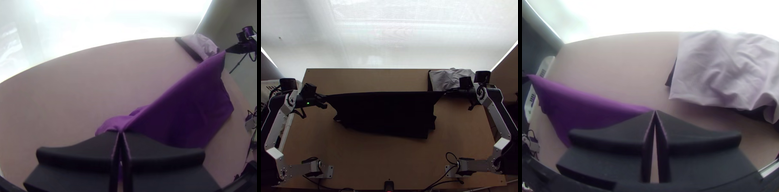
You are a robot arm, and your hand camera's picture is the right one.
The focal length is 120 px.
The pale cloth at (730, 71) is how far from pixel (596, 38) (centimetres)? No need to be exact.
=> 58 cm
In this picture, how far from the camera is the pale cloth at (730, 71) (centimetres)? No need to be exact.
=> 18 cm
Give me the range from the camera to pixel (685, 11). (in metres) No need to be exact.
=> 0.37 m
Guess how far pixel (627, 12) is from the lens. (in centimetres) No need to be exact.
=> 45 cm
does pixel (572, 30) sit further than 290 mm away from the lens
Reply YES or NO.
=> YES
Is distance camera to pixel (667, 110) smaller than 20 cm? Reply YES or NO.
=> NO
